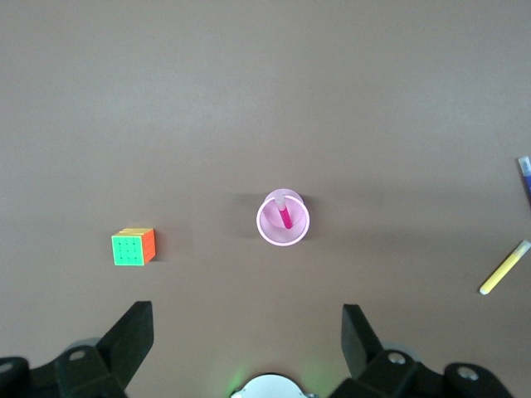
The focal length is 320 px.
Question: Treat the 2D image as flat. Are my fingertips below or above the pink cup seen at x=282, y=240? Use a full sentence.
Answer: The fingertips appear below the pink cup seen at x=282, y=240 in the 2D image.

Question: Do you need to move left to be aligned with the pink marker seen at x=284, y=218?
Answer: No.

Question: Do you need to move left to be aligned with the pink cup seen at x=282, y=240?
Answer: No.

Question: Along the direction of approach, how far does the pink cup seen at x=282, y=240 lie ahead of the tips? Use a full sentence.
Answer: Counting only the direction the gripper points, the pink cup seen at x=282, y=240 is ahead of the jaw tips by 402mm.

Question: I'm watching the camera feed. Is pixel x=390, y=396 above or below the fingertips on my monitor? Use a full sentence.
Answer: In the picture, pixel x=390, y=396 is below the fingertips.

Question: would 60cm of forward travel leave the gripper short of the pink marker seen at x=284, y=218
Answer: No.

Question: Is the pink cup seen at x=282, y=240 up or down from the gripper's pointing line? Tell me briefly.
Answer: Shift down.

